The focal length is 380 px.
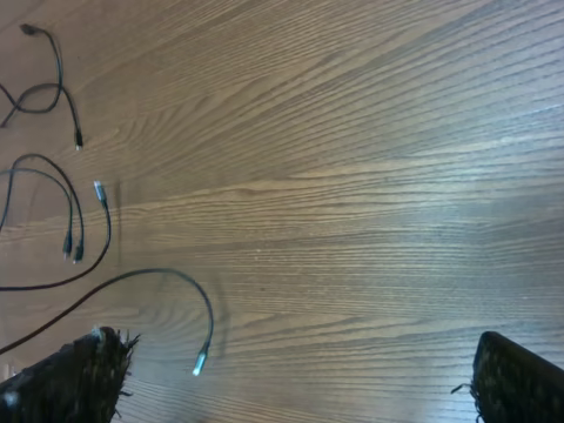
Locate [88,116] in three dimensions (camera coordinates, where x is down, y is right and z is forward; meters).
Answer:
(-0.154, -0.314, 0.637)

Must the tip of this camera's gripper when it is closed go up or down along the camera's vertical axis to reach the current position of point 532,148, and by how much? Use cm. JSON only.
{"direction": "up", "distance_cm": 8.8}

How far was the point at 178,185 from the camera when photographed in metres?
0.538

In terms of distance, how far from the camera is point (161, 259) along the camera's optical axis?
0.570 meters

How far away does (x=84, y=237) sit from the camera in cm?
67.2

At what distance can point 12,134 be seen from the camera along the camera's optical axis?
30.55 inches

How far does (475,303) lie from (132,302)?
0.501 metres

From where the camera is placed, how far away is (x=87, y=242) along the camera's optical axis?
669mm

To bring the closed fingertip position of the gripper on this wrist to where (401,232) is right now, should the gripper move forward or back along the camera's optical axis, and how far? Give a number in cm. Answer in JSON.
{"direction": "forward", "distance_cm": 28.1}

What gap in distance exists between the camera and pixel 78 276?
69.4 cm

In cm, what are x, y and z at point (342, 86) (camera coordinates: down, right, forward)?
(-13.1, 6.4, 39.6)

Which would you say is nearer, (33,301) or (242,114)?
(242,114)

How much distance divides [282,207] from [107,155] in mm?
335

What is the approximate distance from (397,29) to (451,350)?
0.315m

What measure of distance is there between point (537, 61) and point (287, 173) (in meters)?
0.261

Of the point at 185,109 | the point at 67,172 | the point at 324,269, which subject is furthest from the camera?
the point at 67,172

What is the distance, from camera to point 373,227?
39.1 cm

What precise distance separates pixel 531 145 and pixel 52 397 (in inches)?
14.11

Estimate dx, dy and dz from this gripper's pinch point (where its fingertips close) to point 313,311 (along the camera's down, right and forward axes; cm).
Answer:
(8.1, 3.1, 34.4)

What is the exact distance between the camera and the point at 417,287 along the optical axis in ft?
1.217

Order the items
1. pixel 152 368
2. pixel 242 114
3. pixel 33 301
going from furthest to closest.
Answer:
pixel 33 301, pixel 152 368, pixel 242 114

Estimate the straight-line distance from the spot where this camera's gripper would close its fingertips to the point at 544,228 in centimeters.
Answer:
30.5

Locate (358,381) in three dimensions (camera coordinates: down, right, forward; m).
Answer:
(0.187, 0.085, 0.415)

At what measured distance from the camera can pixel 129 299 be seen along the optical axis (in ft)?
2.031

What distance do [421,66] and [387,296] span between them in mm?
230

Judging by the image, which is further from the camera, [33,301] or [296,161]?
[33,301]

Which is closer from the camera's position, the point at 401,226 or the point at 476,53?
the point at 476,53
